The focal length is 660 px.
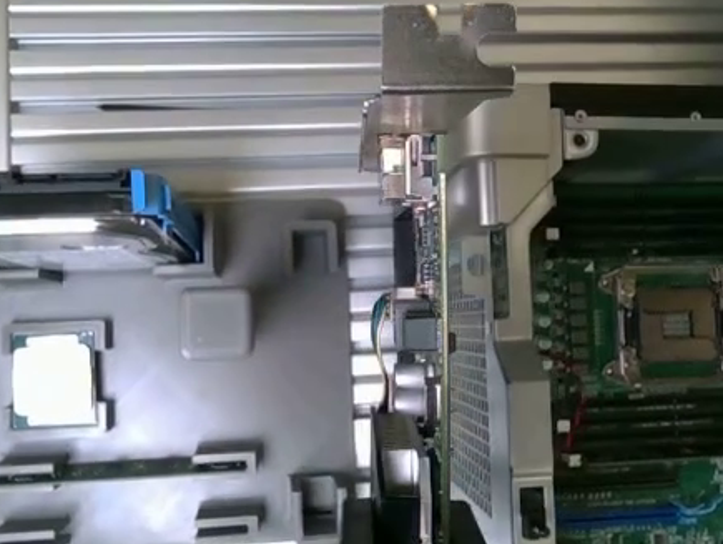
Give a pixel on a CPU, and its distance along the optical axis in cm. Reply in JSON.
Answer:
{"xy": [54, 378], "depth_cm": 37.2}

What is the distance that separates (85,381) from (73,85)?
18.4 centimetres

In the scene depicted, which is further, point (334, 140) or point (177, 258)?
point (334, 140)

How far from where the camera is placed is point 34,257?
314mm

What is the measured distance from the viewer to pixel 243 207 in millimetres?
409

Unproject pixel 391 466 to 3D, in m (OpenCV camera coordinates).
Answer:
(0.006, 0.041, 0.136)

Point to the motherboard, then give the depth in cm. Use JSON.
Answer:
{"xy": [705, 368], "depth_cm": 41.7}

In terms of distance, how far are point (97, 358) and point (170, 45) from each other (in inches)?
7.94

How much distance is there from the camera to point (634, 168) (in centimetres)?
37.5

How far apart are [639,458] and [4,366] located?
1.276 ft

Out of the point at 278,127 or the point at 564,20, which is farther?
the point at 564,20

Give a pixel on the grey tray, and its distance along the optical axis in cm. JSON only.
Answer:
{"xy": [240, 416], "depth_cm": 39.7}

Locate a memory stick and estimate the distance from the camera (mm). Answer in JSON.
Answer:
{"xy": [117, 464], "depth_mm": 379}

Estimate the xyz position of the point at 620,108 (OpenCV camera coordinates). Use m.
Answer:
(0.105, -0.066, 0.265)

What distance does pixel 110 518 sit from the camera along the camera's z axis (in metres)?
0.381

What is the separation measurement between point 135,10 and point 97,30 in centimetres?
2.7

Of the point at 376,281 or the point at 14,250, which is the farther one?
the point at 376,281

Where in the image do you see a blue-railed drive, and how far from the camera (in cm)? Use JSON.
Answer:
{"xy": [27, 210], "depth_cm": 24.8}

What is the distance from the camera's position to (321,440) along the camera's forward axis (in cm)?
40.2

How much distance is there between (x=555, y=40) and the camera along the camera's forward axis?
451 millimetres

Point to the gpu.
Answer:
[436, 336]

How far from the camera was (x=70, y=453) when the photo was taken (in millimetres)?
381

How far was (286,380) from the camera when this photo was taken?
0.403m
